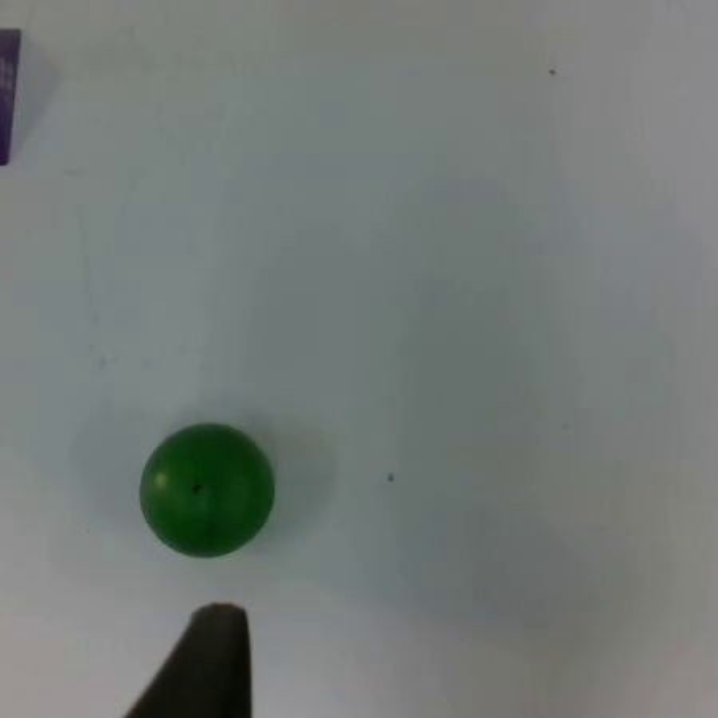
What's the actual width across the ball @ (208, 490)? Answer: The ball @ (208, 490): about 4.5cm.
